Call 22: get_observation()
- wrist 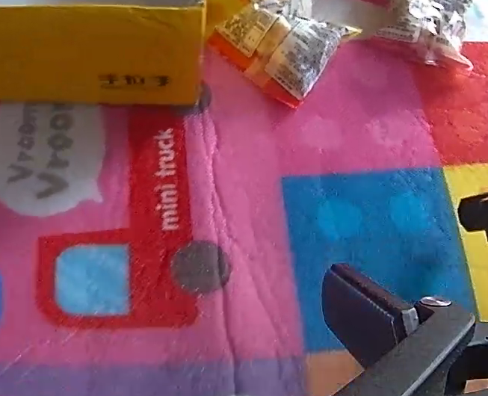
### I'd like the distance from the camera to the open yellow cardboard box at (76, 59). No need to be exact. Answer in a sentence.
The distance between the lens and the open yellow cardboard box at (76, 59) is 27 cm.

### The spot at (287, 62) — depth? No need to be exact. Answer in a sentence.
The camera's distance to the spot at (287, 62) comes out to 32 cm.

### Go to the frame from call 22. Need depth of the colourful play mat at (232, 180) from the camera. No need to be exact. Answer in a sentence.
The distance between the lens and the colourful play mat at (232, 180) is 30 cm.

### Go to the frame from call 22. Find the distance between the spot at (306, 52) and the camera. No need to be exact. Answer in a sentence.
Looking through the camera, the spot at (306, 52) is about 32 cm away.

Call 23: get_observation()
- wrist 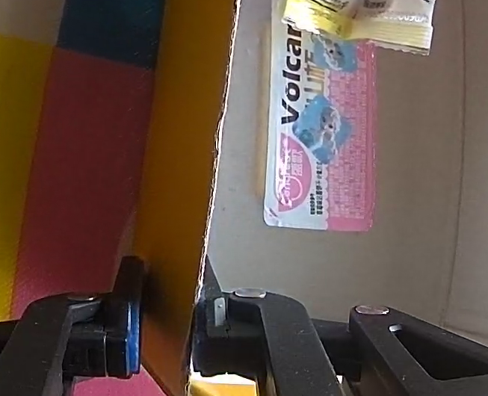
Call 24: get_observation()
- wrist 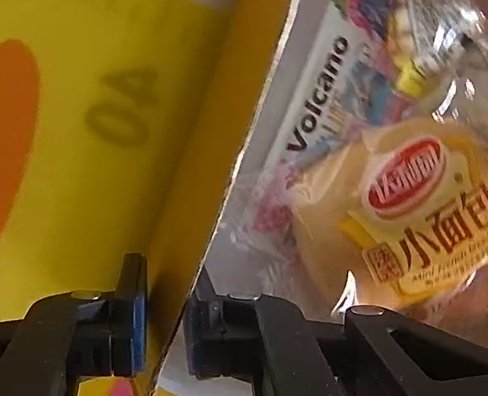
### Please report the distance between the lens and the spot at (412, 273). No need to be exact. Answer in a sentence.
In this image, the depth of the spot at (412, 273) is roughly 16 cm.

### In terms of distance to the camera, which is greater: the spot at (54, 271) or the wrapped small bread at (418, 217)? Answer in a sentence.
When the spot at (54, 271) and the wrapped small bread at (418, 217) are compared by camera distance, the farther is the spot at (54, 271).

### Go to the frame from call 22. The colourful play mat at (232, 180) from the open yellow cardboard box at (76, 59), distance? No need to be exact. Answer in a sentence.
From the colourful play mat at (232, 180) to the open yellow cardboard box at (76, 59) it is 10 cm.

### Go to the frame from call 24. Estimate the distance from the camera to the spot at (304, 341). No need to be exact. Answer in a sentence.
The estimated depth of the spot at (304, 341) from the camera is 9 cm.

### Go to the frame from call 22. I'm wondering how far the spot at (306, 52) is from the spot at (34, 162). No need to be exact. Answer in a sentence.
distance from the spot at (34, 162) to the spot at (306, 52) is roughly 17 cm

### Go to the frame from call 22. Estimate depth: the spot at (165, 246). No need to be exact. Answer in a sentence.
The estimated depth of the spot at (165, 246) from the camera is 28 cm.

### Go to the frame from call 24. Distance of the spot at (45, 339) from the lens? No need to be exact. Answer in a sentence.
The range from the camera to the spot at (45, 339) is 8 cm.

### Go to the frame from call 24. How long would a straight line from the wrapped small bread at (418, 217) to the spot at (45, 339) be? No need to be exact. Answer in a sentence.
The distance separating the wrapped small bread at (418, 217) and the spot at (45, 339) is roughly 11 cm.

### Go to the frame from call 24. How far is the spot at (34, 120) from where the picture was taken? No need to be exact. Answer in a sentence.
Looking through the camera, the spot at (34, 120) is about 18 cm away.

